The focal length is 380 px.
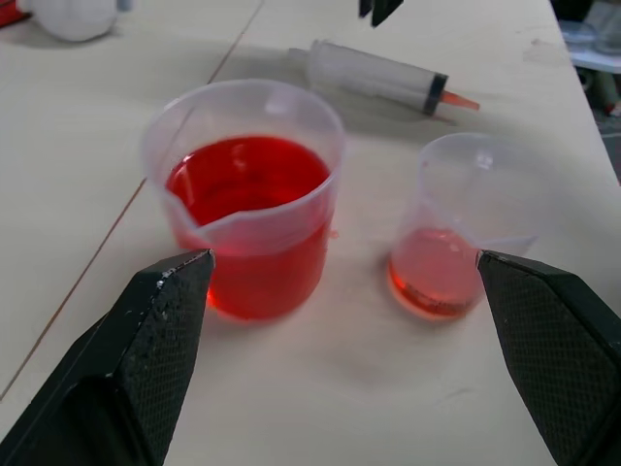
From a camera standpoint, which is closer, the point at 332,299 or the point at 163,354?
the point at 163,354

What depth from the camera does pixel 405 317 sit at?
0.774 ft

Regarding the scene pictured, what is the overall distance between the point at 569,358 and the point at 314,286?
176mm

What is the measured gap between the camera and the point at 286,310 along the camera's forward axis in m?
0.23

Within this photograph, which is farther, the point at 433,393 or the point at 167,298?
the point at 433,393

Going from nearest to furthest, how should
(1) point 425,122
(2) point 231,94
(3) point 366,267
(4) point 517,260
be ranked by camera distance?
1. (4) point 517,260
2. (2) point 231,94
3. (3) point 366,267
4. (1) point 425,122

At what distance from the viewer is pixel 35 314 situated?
0.730 feet

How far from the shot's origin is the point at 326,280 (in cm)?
24.8

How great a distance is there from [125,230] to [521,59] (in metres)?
0.46

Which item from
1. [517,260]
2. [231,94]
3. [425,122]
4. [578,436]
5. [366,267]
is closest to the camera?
[578,436]

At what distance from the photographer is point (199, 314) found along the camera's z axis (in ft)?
0.29

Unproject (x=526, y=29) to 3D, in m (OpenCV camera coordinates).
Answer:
(0.284, -0.271, 0.497)

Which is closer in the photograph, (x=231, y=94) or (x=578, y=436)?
(x=578, y=436)

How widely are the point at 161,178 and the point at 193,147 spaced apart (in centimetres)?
2.9

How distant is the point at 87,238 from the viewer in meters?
0.26

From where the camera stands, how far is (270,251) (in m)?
0.17

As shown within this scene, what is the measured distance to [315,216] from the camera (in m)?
0.17

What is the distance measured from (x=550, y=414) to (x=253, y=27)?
0.47 meters

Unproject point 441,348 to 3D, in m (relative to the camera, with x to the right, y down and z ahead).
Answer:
(0.077, 0.066, 0.226)

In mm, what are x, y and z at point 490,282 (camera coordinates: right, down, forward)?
(45, 12, 95)

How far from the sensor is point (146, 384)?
0.205ft

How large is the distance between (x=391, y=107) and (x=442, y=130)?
2.08 inches

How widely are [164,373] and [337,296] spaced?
0.18 meters
